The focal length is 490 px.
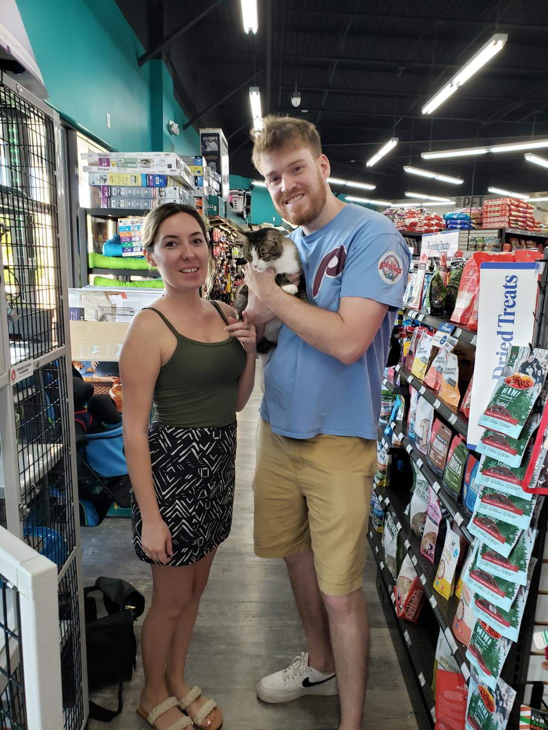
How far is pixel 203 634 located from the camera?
2400mm

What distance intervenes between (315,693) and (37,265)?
200 cm

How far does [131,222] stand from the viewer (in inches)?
154

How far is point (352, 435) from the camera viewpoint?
1688 millimetres

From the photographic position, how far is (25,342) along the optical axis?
1.46 m

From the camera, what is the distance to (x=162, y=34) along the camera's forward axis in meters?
8.20

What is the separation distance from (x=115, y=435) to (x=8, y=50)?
2173mm

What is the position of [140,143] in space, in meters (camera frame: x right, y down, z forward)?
(-2.23, -3.70, 8.17)

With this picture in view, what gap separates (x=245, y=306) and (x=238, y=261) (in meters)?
0.21

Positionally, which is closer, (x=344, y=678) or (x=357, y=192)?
(x=344, y=678)

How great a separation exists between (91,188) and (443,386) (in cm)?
349

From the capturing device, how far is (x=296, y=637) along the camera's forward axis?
2408mm

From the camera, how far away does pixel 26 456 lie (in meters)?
1.52

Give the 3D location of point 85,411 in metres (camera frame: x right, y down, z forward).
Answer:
(-1.14, 0.28, 2.96)

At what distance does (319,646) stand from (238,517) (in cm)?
163

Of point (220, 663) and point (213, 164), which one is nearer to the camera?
point (220, 663)

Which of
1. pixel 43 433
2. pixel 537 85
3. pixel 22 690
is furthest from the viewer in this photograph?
pixel 537 85

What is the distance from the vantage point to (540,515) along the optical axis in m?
1.23

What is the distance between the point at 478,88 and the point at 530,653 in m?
14.6

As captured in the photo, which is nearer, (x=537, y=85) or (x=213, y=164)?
(x=213, y=164)

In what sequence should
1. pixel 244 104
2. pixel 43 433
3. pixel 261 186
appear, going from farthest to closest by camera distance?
pixel 261 186 → pixel 244 104 → pixel 43 433

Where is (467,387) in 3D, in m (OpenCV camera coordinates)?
(0.89, 0.10, 2.27)

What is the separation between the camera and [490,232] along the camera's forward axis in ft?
22.5
